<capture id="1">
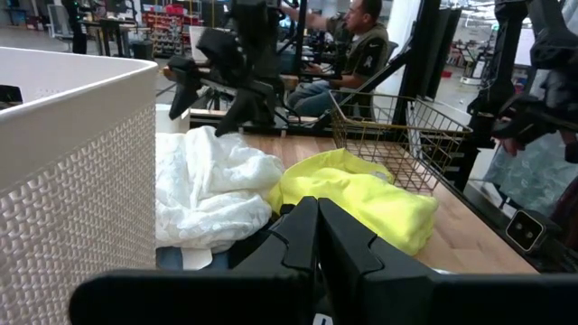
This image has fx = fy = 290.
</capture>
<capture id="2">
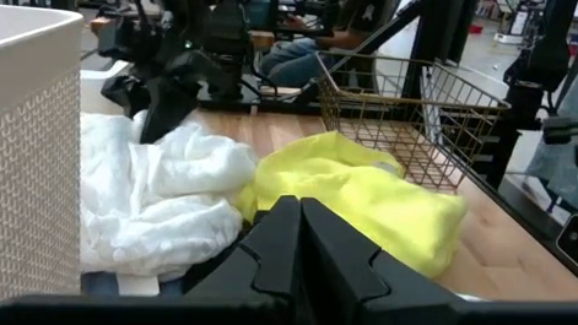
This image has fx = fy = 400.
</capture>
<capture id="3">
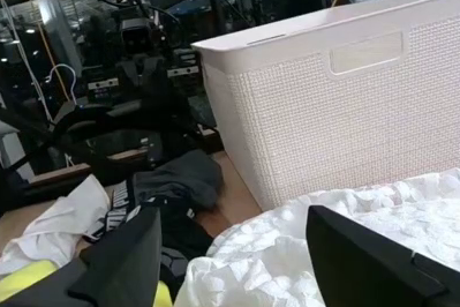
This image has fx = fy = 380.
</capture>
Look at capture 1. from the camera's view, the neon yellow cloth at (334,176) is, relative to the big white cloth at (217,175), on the right.
